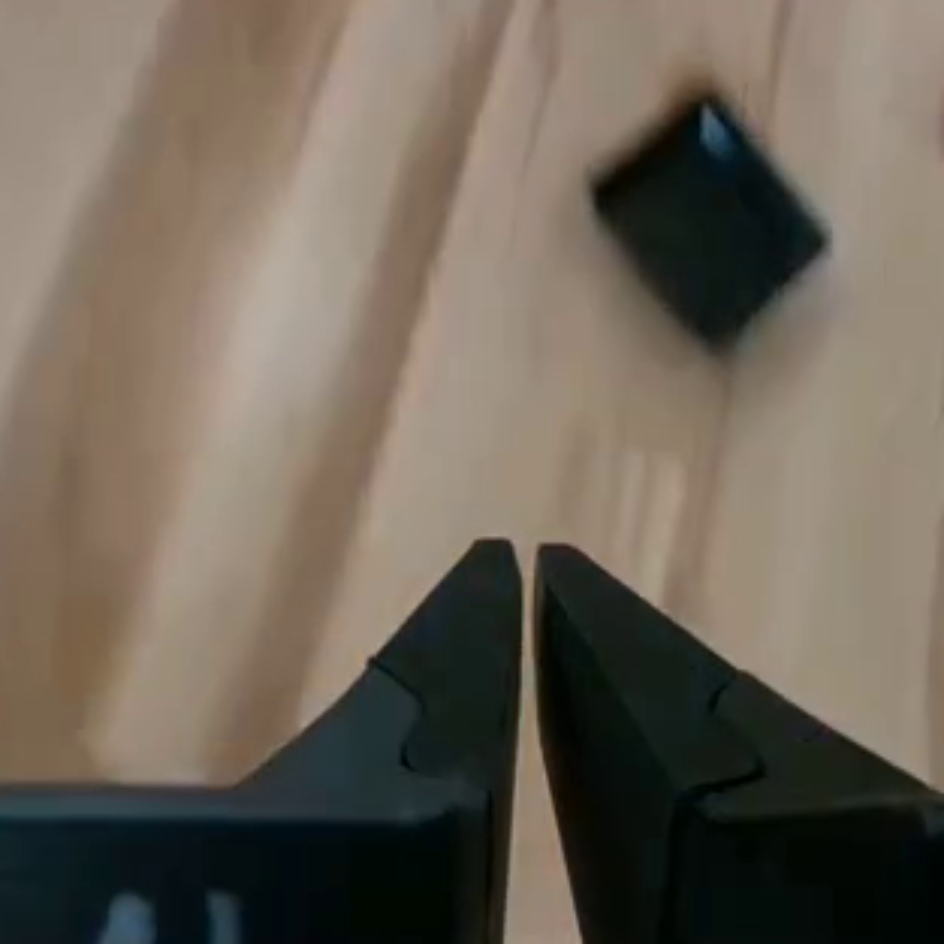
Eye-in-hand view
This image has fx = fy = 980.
Input: How wide do my fingers need to spread to hold the square black dish at pixel (710, 221)?
Output: 0.052 m
Input: From the camera, how far is the square black dish at pixel (710, 221)?
Output: 0.289 m
